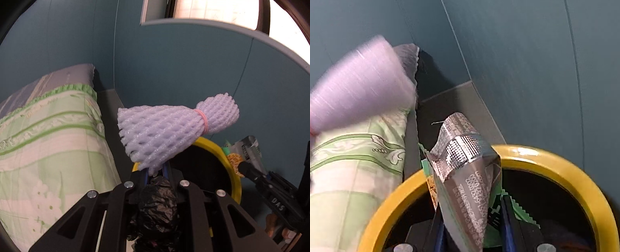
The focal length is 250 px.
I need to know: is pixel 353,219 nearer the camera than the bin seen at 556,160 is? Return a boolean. False
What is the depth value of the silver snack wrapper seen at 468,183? About 95mm.
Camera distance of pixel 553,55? About 291mm.
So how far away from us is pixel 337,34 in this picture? About 1453mm.
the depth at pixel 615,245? About 157mm.
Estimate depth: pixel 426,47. About 1630mm.
